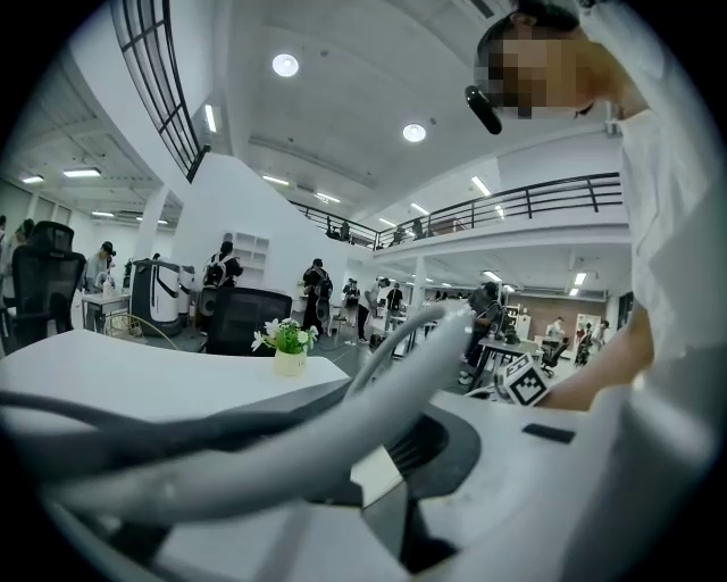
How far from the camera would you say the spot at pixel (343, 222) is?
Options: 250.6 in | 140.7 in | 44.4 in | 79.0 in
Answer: 250.6 in
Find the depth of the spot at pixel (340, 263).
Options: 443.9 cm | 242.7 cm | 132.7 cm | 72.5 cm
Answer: 443.9 cm
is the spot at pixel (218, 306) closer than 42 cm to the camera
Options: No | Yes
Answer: No
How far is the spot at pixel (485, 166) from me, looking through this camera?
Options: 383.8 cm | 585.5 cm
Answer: 383.8 cm
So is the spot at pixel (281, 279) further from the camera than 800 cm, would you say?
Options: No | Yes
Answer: No
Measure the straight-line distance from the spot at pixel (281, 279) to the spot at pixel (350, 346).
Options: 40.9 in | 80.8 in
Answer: 80.8 in
